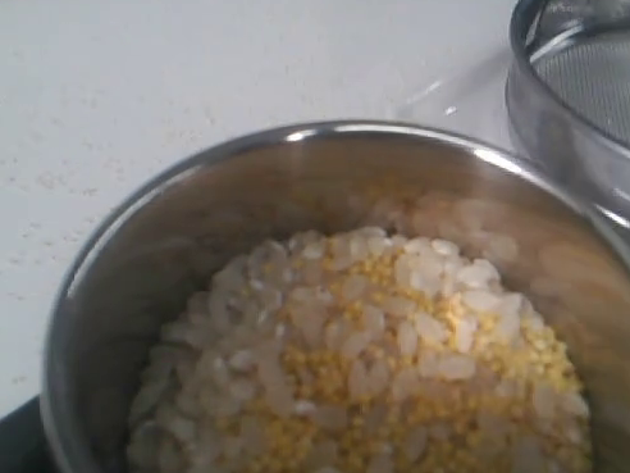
[request] Report the depth value at point (x=302, y=368).
[reply] 3.8in.
[request] Taking depth into account, what's the distance between point (x=500, y=95) and point (x=465, y=87)?
[reply] 0.7in.
[request] Please report the distance between the lens and point (x=465, y=87).
[reply] 13.2in.
[request] i need the depth for point (x=292, y=414)
[reply] 3.4in.
[request] Given 5in, is point (x=31, y=340) nearer the camera than that? Write 1 for yes and 0 for no.
[reply] 0
